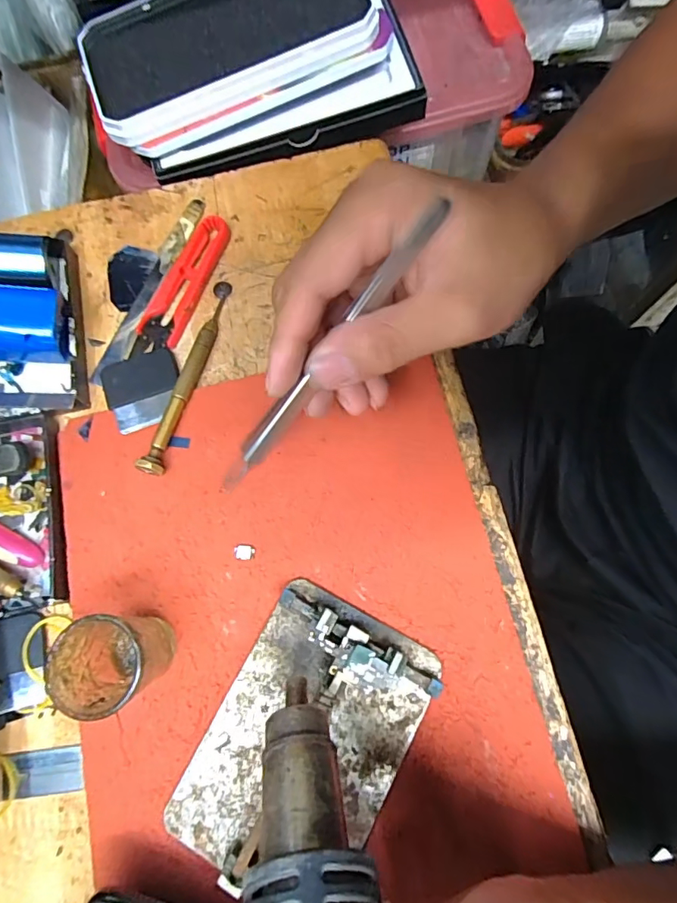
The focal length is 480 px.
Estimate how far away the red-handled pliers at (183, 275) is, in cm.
27.5
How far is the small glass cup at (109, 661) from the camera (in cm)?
20.4
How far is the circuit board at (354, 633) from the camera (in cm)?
21.3
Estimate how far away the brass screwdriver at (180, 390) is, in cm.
25.8
